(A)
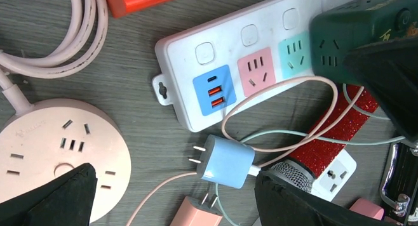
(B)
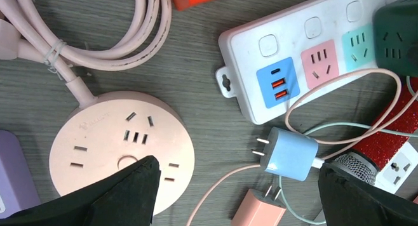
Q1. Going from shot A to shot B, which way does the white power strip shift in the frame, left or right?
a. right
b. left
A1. a

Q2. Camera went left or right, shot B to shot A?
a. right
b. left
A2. a

